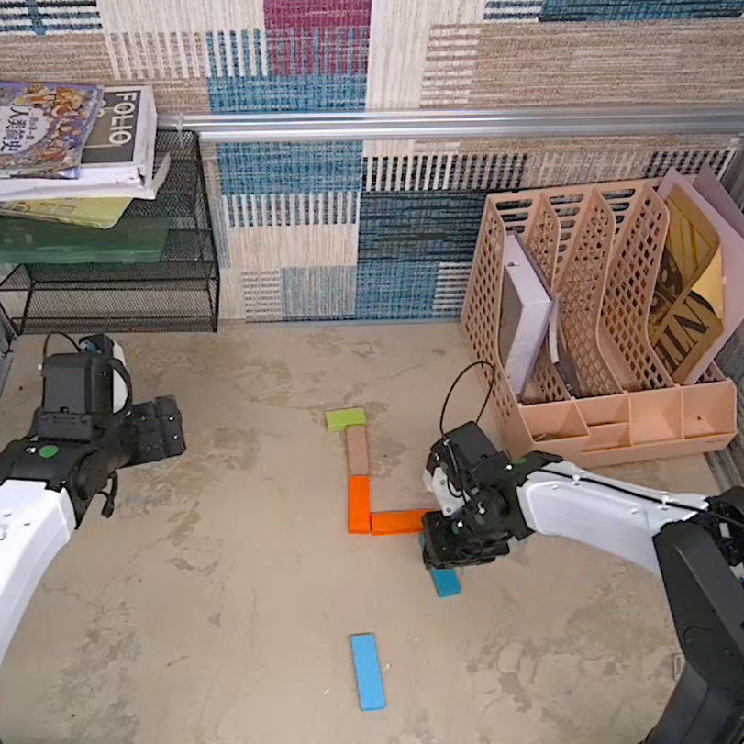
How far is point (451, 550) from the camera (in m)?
0.84
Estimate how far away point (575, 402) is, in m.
1.00
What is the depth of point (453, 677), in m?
0.85
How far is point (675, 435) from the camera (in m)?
1.03
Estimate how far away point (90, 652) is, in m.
0.88
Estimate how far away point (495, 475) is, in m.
0.72
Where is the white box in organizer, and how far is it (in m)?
(525, 303), 0.960 m
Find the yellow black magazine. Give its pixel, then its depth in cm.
(688, 311), 99.5 cm
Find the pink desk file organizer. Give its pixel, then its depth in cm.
(570, 355), 115.0 cm
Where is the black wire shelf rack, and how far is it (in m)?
(42, 299), 1.210 m
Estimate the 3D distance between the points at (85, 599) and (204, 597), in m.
0.16
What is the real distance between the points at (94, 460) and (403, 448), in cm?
56.4
